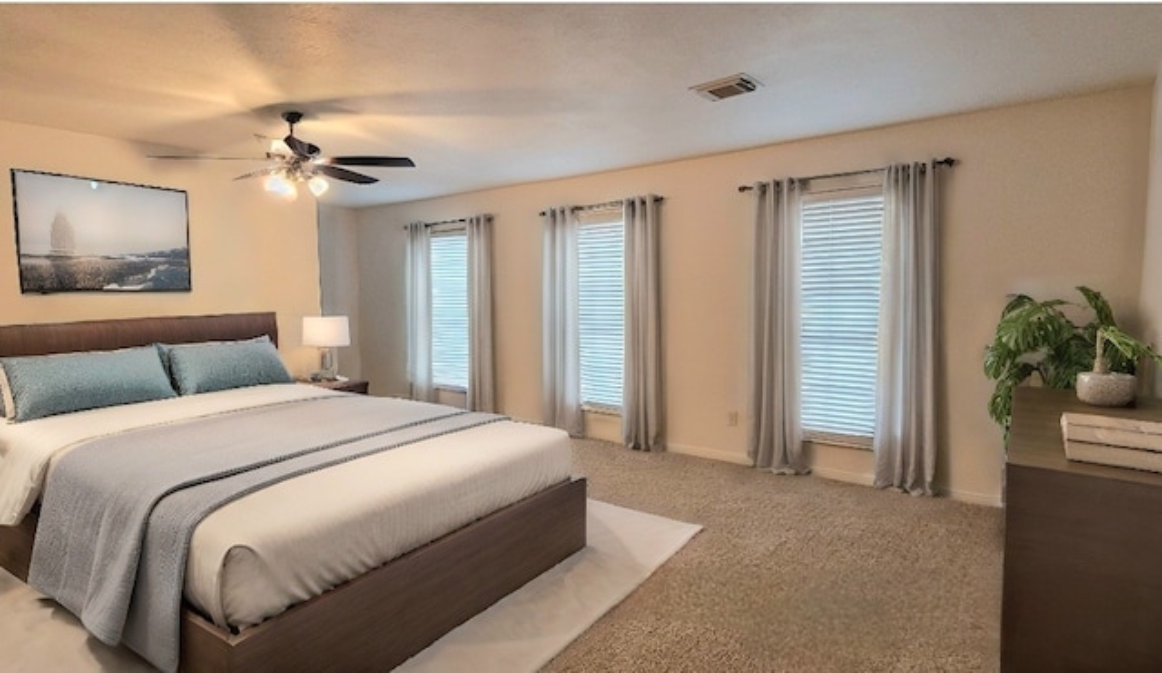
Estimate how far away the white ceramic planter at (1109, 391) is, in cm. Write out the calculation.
Endpoints: (1075, 388), (1136, 389)
True size ≈ 21.9 cm
Size in pixels = sqrt((1136 - 1075)^2 + (389 - 388)^2) = 61 px
Focal length ≈ 590 px
Distance from the camera = focal length * true size / size in pixels = 590 * 21.9 / 61 = 211.8 cm
